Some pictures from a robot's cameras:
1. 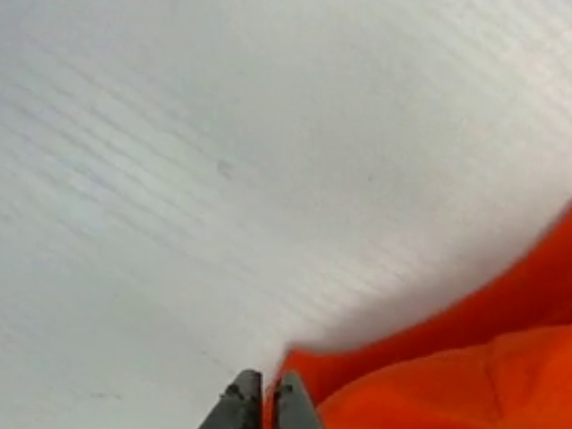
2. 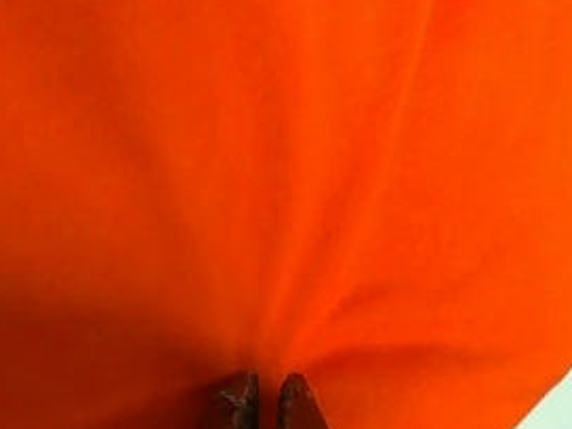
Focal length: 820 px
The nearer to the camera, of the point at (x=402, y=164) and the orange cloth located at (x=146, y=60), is the orange cloth located at (x=146, y=60).
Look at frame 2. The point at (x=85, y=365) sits 13.0 centimeters from the camera.
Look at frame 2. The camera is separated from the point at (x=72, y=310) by 12.6 centimeters.
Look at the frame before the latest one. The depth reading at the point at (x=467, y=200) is 20.7 centimeters.
